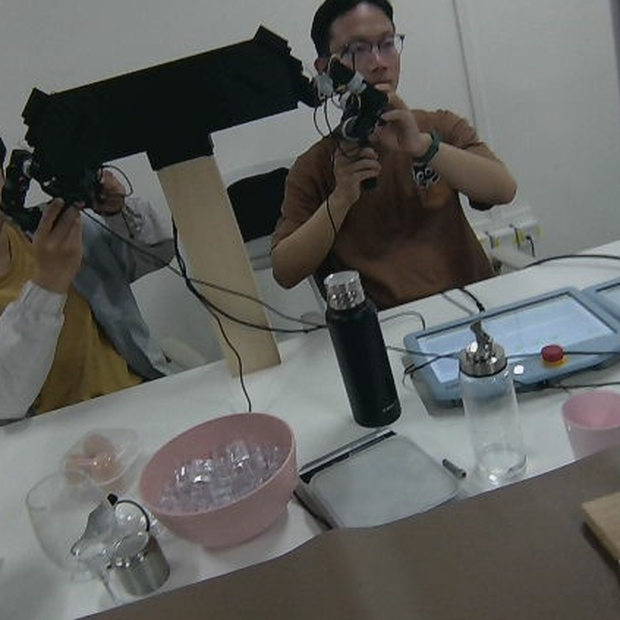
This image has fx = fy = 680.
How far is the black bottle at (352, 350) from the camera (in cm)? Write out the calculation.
Actual size ≈ 6.6 cm
Opposite edges: (336, 355), (383, 343)
Size in the image = √((383 - 336)² + (355 - 343)²) = 49 px
Depth = focal length · actual size / size in the image = 680 · 6.6 / 49 = 91.6 cm
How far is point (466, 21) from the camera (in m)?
2.341
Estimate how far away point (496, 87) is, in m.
2.440
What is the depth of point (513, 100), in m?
2.469
